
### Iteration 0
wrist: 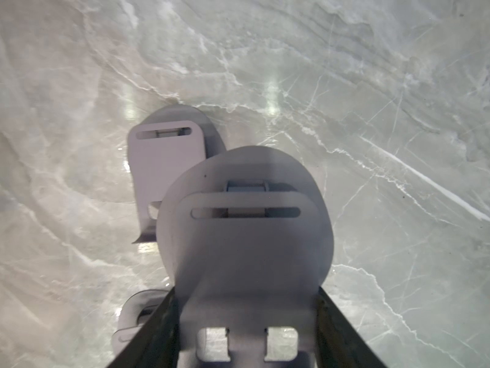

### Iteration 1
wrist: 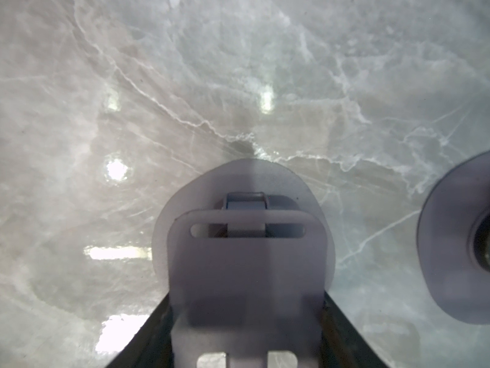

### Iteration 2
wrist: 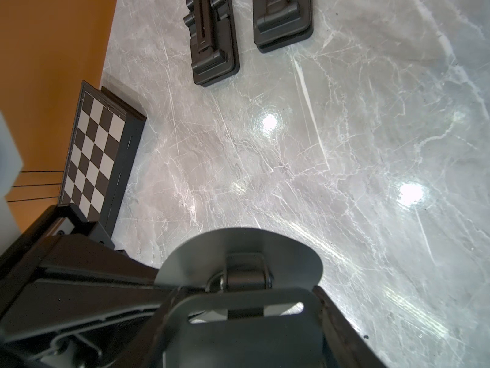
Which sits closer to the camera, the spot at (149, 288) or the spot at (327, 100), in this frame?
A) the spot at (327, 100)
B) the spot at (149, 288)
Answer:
B
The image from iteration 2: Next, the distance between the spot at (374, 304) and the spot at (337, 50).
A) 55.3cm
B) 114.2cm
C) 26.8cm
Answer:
C
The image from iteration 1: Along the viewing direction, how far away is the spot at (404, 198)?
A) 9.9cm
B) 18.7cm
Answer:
A
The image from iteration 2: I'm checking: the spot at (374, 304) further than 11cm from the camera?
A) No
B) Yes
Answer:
B
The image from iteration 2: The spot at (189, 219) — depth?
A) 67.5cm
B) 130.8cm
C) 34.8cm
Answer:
C
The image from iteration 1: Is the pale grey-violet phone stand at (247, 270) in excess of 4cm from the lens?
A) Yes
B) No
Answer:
A
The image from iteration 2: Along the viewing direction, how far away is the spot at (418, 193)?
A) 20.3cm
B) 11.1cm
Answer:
A
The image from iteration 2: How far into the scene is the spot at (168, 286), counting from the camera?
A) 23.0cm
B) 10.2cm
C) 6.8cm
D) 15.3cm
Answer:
B
